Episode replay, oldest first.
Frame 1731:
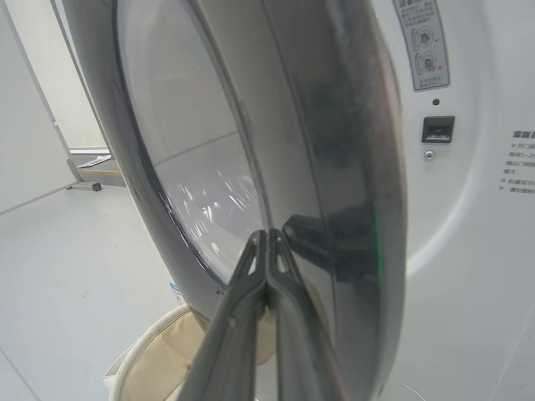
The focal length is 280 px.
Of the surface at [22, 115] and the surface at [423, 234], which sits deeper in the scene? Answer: surface at [22, 115]
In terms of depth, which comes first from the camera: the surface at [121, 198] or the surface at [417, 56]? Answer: surface at [417, 56]
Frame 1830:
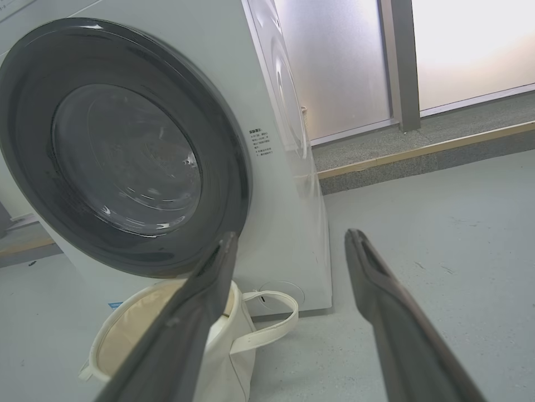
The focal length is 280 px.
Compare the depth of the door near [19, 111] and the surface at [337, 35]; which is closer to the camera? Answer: door near [19, 111]
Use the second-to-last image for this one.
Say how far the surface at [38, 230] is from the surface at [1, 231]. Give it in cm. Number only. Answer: 22
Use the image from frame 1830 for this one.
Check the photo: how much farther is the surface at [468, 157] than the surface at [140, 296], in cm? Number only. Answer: 39
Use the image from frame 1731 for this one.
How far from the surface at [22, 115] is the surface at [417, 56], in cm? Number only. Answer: 219
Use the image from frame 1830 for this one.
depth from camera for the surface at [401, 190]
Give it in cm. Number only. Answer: 107
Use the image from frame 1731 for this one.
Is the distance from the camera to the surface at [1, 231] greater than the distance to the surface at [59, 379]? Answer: Yes
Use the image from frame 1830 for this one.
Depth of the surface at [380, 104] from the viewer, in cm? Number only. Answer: 131
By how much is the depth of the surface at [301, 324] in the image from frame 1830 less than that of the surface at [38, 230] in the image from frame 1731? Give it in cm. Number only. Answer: 58
